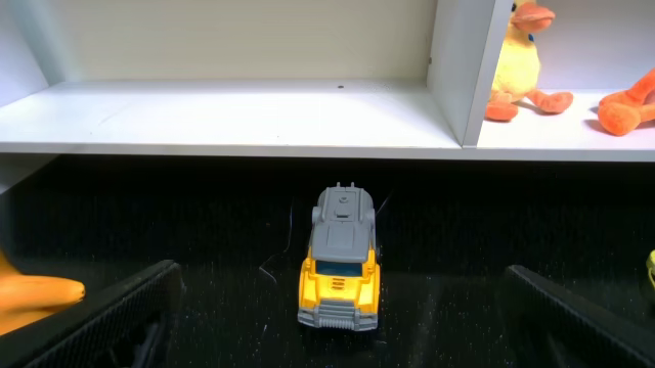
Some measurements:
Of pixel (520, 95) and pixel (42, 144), pixel (520, 95) is higher.
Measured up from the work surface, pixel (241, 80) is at 96 mm.
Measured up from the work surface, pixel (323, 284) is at 46 mm.
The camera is 233 mm above the work surface.
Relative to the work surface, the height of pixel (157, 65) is 117 mm.
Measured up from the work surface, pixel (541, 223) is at 0 mm.
